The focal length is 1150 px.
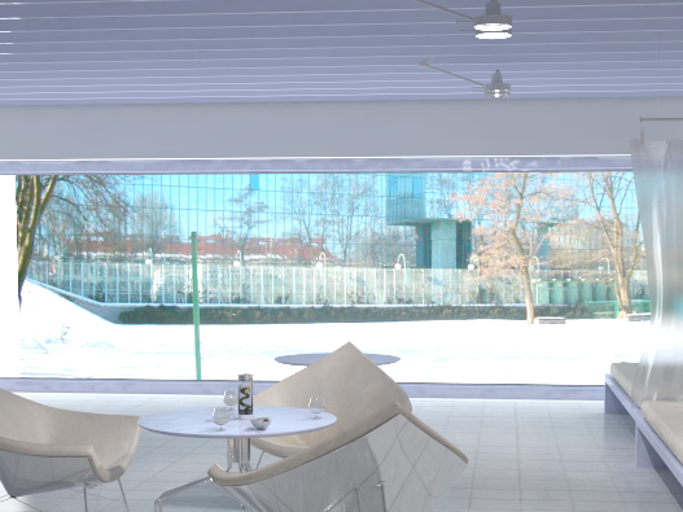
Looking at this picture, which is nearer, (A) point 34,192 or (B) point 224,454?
(B) point 224,454

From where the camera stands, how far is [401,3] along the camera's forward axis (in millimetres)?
5943

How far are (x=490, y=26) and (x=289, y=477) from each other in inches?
101

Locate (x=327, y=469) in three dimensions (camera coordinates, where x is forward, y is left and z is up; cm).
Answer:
(365, 5, -69)

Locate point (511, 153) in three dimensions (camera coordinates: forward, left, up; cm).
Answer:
(936, -138, 82)

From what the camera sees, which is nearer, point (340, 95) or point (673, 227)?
point (673, 227)

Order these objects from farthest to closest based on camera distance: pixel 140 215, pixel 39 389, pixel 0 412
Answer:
pixel 140 215
pixel 39 389
pixel 0 412

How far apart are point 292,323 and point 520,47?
4891 mm

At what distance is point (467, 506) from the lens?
5480mm

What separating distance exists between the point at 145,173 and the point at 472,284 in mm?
3331

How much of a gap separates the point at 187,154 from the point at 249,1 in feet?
12.5

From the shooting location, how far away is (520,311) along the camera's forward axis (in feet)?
36.4

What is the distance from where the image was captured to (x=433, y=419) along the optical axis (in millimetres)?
8357

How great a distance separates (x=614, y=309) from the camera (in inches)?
432

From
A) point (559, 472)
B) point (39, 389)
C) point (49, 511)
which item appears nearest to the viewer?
point (49, 511)

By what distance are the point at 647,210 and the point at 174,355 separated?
20.5ft

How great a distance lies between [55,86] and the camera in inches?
346

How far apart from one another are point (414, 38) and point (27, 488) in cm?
364

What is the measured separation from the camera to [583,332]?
1102cm

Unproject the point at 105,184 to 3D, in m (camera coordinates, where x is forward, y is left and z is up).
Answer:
(11.69, 2.36, 0.70)

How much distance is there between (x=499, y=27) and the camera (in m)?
5.31

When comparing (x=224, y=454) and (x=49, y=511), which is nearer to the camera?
(x=49, y=511)

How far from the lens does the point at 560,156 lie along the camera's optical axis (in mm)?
9392
